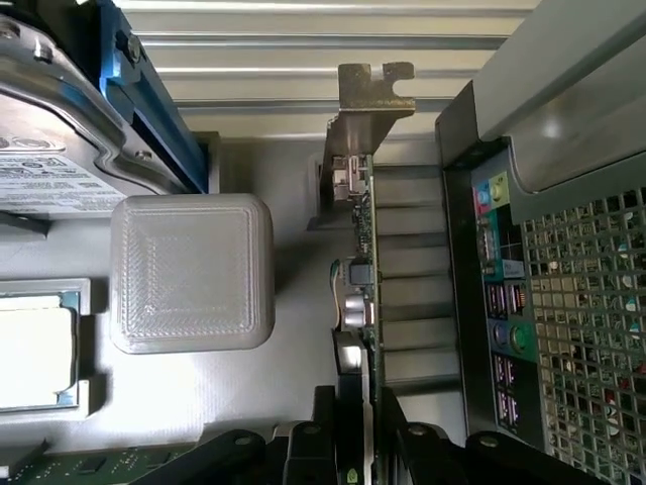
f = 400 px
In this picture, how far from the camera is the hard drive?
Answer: Looks like 10.8 cm.
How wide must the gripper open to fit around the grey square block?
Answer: It measures about 2.9 cm.
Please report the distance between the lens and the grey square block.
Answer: The grey square block sits about 7.0 cm away.
